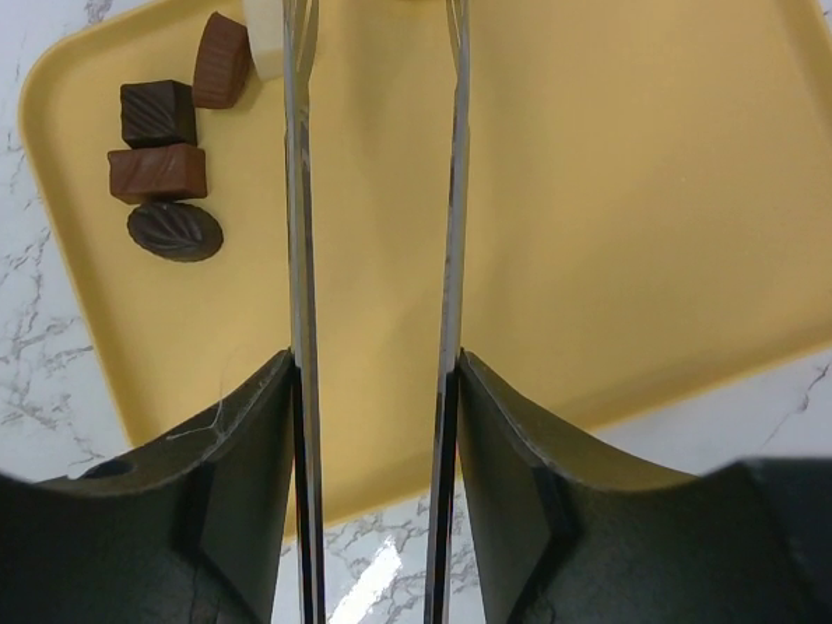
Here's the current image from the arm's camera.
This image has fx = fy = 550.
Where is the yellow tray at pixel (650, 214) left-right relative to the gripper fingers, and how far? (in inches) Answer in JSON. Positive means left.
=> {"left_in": -4.3}
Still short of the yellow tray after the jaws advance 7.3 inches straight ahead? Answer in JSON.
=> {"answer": false}
